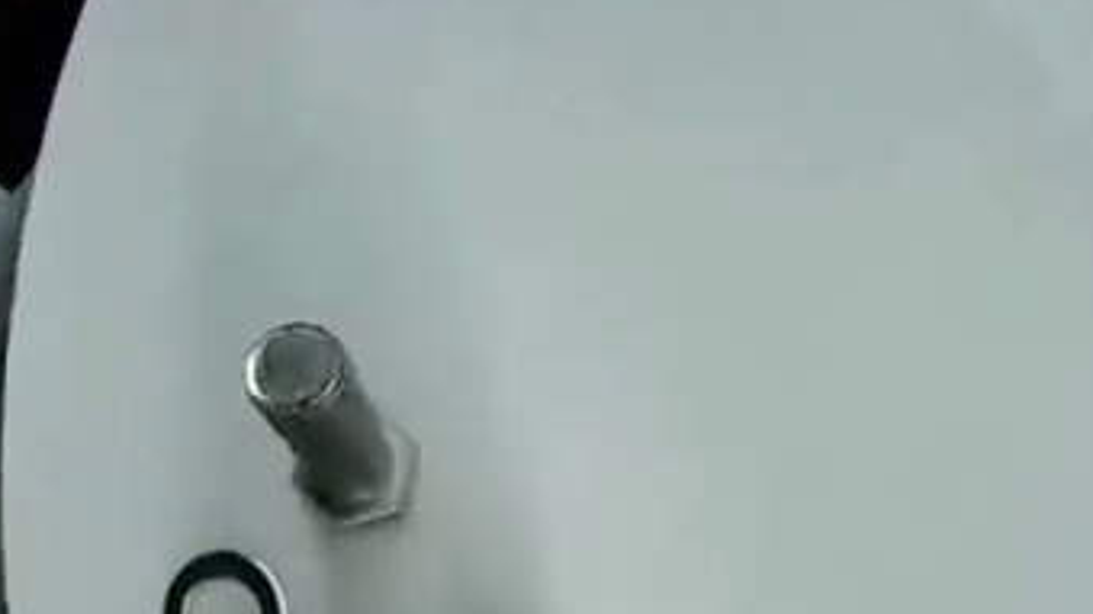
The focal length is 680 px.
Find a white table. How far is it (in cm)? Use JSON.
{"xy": [866, 332], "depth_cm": 19.9}
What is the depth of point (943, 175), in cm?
22.9
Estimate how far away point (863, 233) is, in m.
0.215
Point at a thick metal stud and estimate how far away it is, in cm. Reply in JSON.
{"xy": [323, 419], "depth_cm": 12.2}
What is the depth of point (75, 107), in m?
0.247
